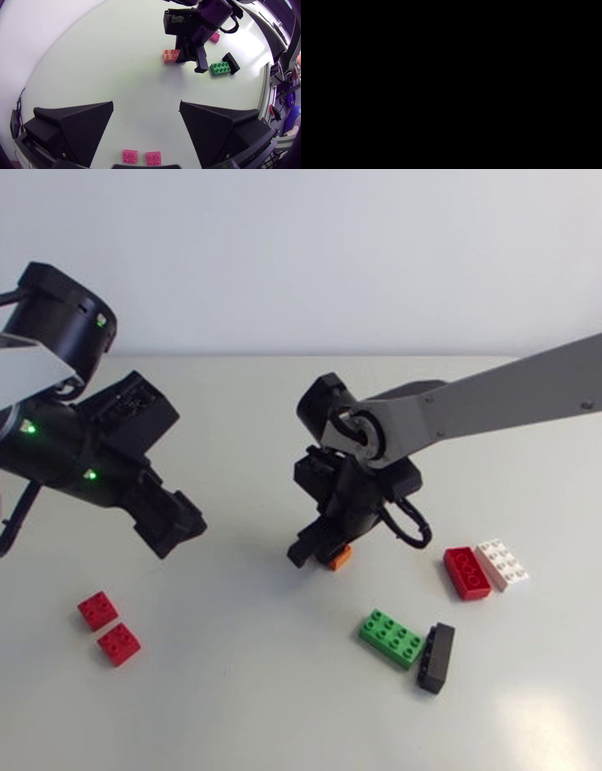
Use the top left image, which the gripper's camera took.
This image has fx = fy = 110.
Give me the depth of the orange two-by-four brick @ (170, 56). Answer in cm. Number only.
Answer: 27.2
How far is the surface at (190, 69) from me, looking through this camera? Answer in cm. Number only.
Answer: 27.3
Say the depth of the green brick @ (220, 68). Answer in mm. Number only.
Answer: 246
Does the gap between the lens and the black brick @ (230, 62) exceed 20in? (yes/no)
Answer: No
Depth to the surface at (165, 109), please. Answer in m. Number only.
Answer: 0.241
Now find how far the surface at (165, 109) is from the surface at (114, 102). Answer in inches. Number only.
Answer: 5.1
